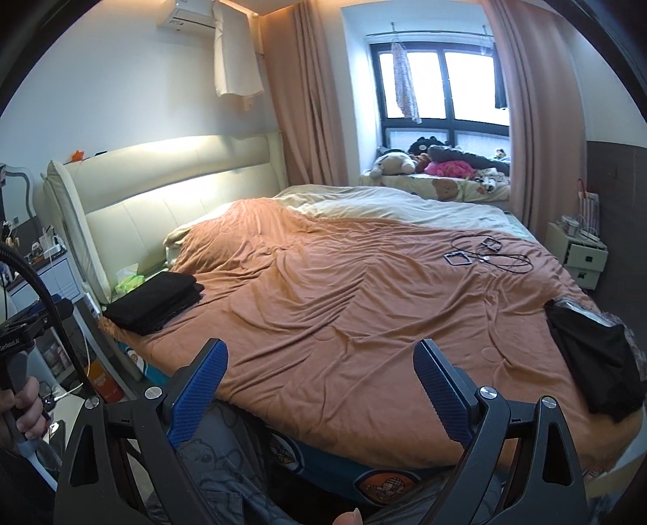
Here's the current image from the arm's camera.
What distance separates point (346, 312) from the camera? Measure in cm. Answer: 51.6 centimeters
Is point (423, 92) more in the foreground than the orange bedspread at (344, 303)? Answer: no
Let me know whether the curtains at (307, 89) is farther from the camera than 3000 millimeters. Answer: no
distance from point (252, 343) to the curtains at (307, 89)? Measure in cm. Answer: 193.5 centimeters
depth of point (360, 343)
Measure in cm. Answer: 42.1 centimeters
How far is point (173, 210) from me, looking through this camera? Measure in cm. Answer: 106.9 centimeters
